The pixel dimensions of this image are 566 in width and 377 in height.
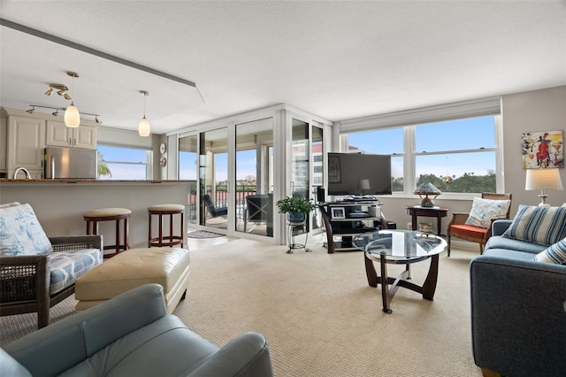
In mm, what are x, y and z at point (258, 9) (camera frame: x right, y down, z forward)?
(-183, -1345, 1957)

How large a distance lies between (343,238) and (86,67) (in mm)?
3934

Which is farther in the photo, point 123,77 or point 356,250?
point 356,250

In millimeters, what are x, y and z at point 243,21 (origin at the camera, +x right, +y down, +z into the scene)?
(-318, -1349, 2109)

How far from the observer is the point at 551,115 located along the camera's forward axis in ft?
11.6

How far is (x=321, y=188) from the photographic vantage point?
4297 millimetres

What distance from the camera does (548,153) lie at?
3.54 meters

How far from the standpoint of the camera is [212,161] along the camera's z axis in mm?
5688

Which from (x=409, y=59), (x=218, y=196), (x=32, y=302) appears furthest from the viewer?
(x=218, y=196)

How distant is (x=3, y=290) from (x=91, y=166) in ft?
12.5

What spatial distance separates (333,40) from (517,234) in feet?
8.32

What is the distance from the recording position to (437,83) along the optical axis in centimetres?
343

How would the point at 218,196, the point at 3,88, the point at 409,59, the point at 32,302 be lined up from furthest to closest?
1. the point at 218,196
2. the point at 3,88
3. the point at 409,59
4. the point at 32,302

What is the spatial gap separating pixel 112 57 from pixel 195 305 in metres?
2.57

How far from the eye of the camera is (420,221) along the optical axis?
4.53 metres

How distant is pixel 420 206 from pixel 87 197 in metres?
4.67

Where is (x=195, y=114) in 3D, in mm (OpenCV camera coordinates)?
(-1705, -1431, 5051)

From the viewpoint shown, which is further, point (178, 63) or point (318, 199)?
point (318, 199)

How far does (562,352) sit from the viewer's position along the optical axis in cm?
111

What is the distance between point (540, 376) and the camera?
117cm

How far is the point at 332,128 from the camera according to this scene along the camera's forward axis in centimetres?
560

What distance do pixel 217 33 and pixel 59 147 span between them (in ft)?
13.2
